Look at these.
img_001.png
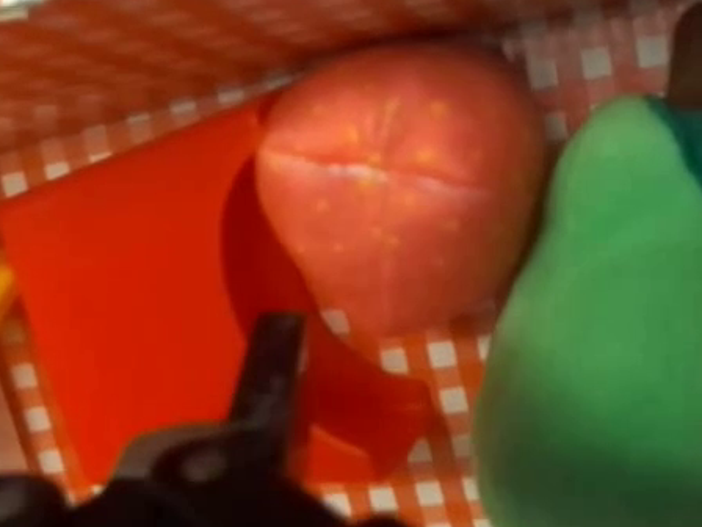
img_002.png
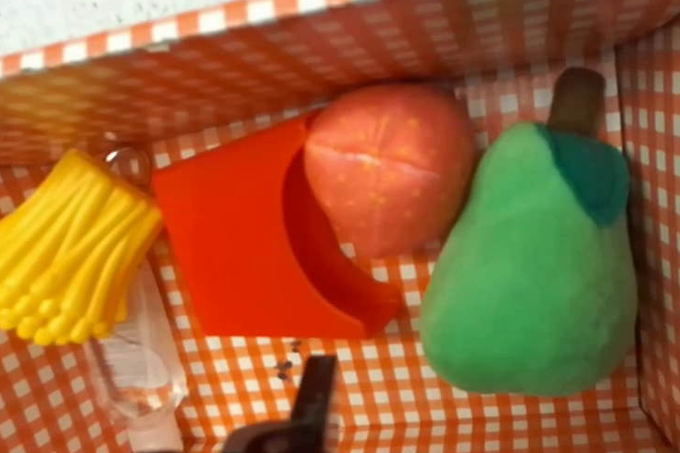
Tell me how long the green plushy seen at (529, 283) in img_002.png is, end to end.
7.6 centimetres.
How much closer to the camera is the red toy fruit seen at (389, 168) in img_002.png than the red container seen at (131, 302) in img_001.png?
3.3 centimetres.
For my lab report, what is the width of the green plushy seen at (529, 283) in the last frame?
5.1 centimetres.
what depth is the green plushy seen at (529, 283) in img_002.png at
18.1 centimetres.
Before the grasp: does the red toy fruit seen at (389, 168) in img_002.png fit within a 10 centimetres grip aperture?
Yes.
